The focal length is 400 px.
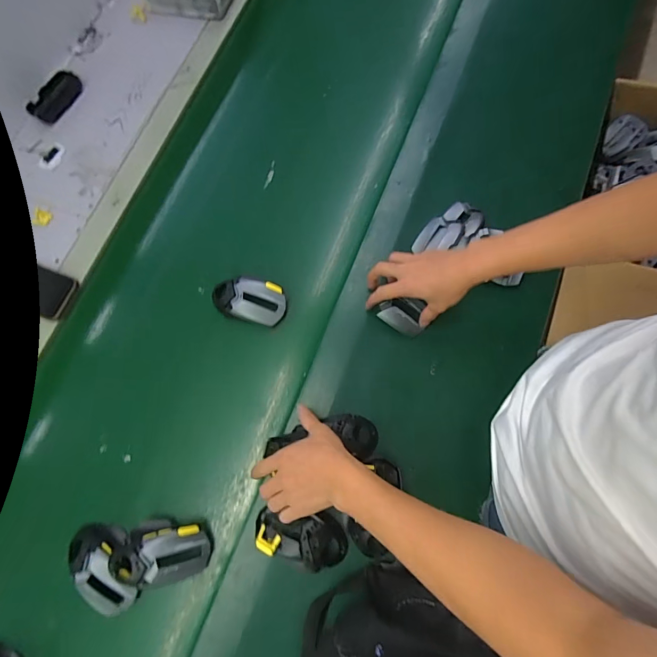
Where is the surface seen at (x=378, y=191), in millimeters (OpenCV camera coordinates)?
(83, -229, 660)

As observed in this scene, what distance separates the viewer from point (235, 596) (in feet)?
1.657

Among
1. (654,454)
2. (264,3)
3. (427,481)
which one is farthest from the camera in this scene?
(264,3)

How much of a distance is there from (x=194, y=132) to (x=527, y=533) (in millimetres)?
792

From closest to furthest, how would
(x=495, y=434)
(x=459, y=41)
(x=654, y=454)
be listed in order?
(x=654, y=454), (x=495, y=434), (x=459, y=41)

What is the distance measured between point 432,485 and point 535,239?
0.343m

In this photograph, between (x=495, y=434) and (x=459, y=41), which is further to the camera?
(x=459, y=41)

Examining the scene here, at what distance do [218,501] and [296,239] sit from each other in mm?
559

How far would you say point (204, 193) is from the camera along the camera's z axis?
74.4 centimetres

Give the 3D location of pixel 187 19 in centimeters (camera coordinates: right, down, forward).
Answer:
(-26.7, -58.5, 74.8)

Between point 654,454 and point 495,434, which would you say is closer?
point 654,454

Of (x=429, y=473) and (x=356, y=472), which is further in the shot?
(x=429, y=473)

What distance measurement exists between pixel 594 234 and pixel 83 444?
0.698m

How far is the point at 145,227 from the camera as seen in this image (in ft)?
2.234

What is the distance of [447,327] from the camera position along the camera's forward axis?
23.31 inches

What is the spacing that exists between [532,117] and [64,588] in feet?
3.718

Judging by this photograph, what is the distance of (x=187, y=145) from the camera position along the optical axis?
0.715 m

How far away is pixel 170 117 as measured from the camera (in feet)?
2.341

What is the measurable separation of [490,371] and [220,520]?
0.433 meters

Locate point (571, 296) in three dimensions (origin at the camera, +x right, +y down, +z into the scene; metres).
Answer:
(0.401, -0.053, 0.653)

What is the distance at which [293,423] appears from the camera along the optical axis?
21.80 inches

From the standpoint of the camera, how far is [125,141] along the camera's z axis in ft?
2.326

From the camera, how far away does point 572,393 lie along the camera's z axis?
364 mm
